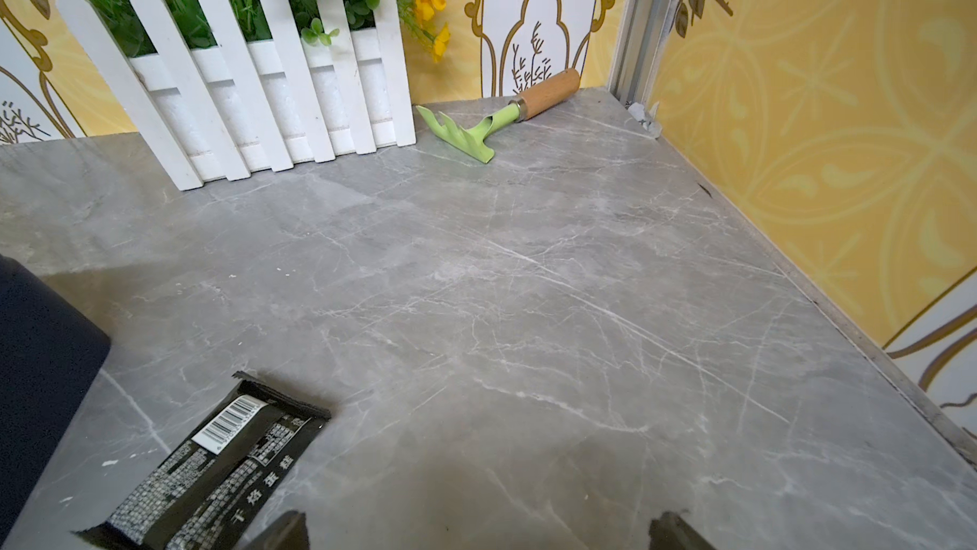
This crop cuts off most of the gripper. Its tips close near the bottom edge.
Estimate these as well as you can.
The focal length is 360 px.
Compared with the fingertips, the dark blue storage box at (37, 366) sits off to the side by 20.0 cm to the left.
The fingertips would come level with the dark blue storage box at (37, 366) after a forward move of 7.7 cm.
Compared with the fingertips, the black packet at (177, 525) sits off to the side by 10.6 cm to the left.
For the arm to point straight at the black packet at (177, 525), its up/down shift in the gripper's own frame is 3.1 cm down.
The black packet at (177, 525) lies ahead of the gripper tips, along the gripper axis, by 2.3 cm.
